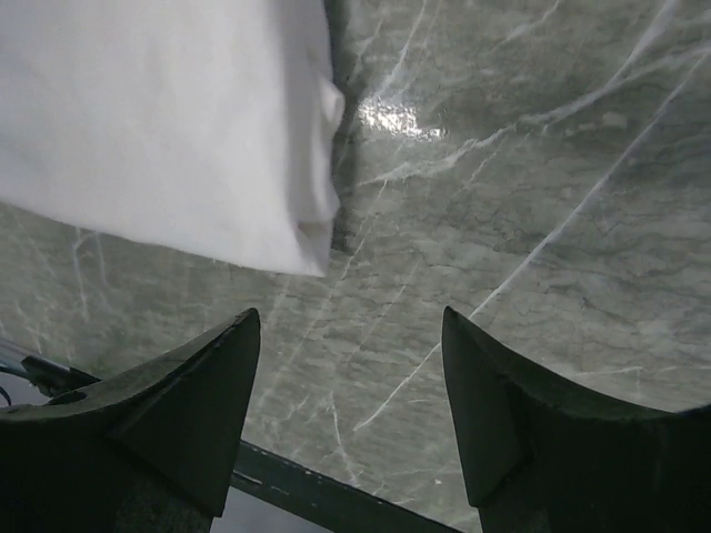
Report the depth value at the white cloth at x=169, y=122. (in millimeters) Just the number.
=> 200
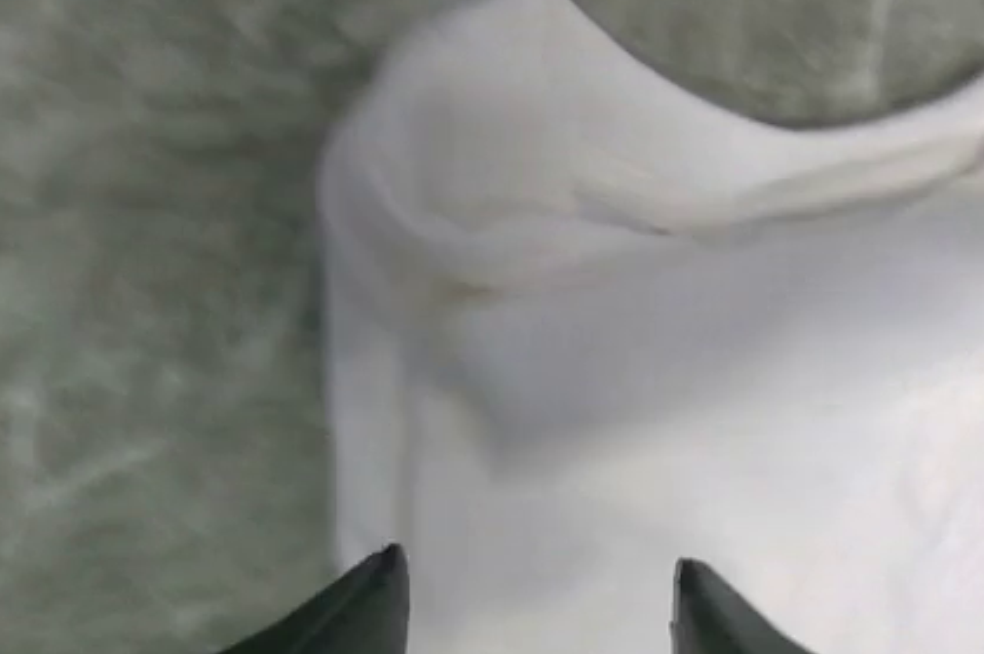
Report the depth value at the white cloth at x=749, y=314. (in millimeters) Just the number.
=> 217
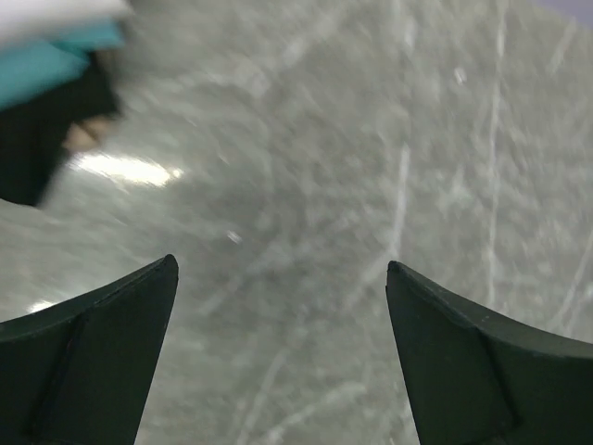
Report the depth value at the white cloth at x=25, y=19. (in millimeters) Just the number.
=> 177
